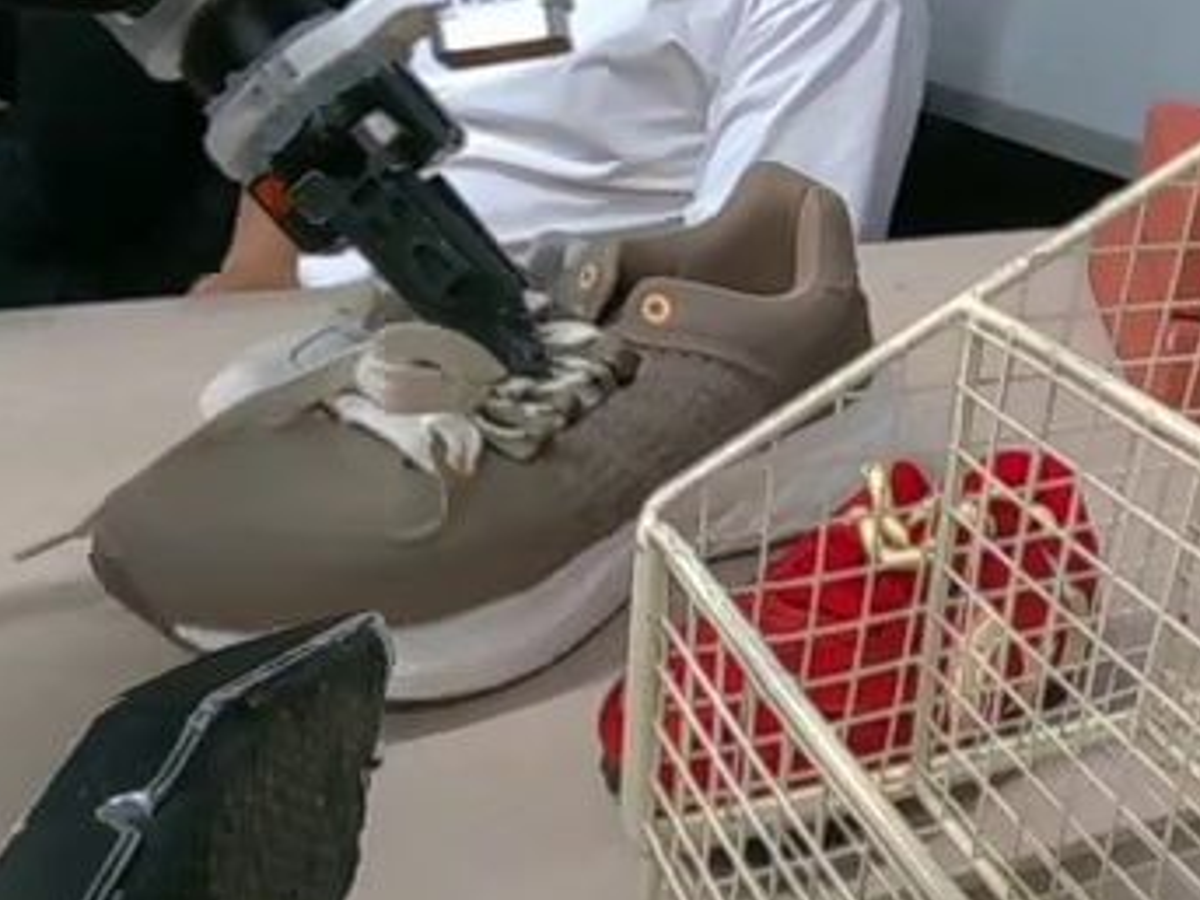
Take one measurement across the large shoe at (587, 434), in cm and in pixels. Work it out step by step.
Actual span ≈ 22.3 cm
Opposite edges: (180, 639), (862, 297)
Span in the image = √((862 − 180)² + (639 − 297)²) = 763 px
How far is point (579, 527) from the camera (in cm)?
37.8
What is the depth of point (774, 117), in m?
0.86
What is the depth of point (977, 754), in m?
0.32
